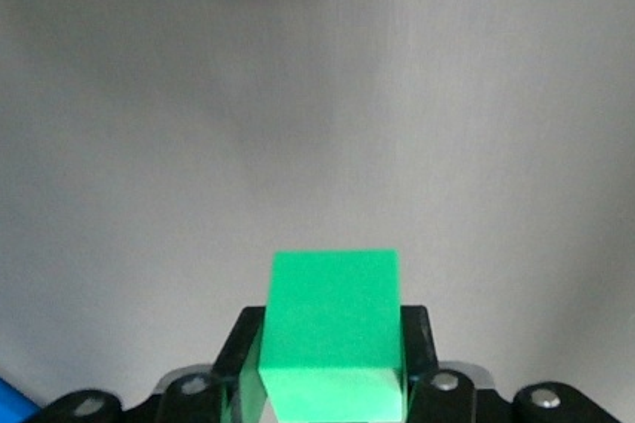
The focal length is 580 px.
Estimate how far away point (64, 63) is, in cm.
22.5
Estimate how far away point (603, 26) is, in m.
0.227
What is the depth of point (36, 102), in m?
0.239
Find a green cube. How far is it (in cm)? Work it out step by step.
Position in the image: (333, 335)
Opposite edges: (261, 340), (401, 337)
Size in pixels = √((401 - 261)² + (340 - 337)²) = 140 px
Actual size ≈ 3.4 cm
Depth = focal length · actual size / size in pixels = 580 · 3.4 / 140 = 14.1 cm
